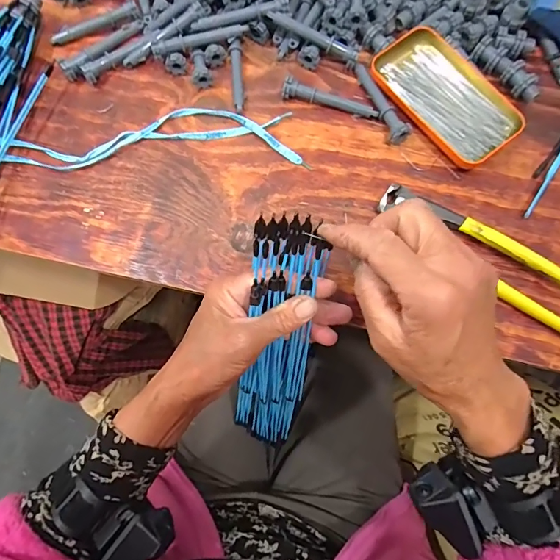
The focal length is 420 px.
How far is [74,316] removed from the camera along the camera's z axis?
664 mm

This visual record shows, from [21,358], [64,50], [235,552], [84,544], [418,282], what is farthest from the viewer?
[21,358]

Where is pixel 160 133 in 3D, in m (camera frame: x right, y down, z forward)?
(-0.118, -0.145, 0.413)

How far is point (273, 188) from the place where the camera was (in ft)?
1.310

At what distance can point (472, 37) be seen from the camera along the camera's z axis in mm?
417

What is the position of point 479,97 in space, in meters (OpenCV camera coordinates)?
(0.197, -0.181, 0.414)

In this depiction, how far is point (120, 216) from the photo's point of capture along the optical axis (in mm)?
395

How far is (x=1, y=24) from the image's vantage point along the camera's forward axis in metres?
0.403

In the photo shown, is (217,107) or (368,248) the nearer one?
(368,248)

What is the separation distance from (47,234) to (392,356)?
1.088 feet

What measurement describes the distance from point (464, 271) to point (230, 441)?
16.34 inches

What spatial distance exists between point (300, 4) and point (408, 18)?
11.1 cm

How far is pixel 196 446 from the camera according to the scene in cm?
52.9

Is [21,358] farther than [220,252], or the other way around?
[21,358]

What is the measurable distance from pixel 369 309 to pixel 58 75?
15.75 inches

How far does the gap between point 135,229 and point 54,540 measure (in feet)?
0.833

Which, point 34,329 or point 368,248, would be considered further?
point 34,329

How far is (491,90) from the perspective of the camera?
16.18 inches

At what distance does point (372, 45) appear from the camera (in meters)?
0.421

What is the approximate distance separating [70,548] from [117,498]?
4.4cm

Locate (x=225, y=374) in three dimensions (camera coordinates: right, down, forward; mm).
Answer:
(-39, 68, 300)

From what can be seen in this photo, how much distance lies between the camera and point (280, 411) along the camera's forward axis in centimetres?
51.7

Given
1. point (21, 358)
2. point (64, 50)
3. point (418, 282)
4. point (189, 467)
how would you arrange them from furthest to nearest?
point (21, 358), point (189, 467), point (64, 50), point (418, 282)
